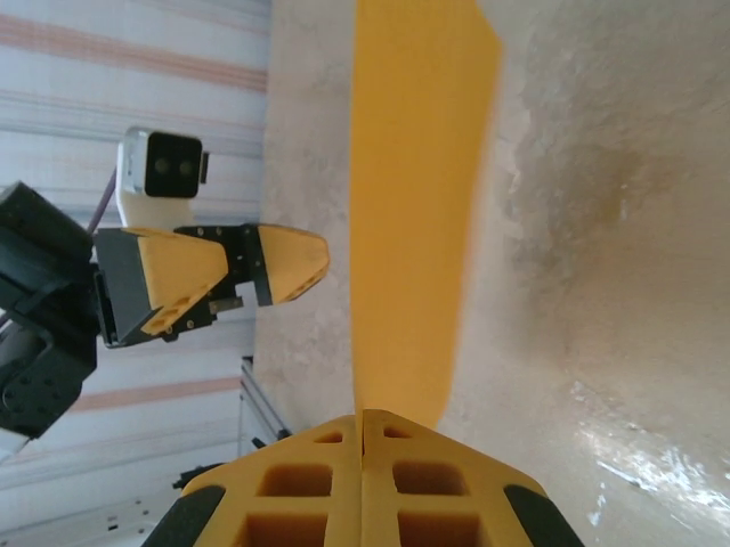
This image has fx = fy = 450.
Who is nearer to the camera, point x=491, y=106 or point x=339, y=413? point x=491, y=106
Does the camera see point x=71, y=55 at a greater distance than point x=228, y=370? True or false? false
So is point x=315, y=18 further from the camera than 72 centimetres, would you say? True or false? false
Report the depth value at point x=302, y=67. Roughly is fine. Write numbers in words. fifty-five centimetres
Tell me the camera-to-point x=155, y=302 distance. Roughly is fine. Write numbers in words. twenty-one centimetres
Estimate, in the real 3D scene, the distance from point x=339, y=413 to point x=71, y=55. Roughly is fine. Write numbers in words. fifty-seven centimetres
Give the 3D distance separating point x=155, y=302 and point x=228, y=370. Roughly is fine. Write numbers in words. sixty-three centimetres
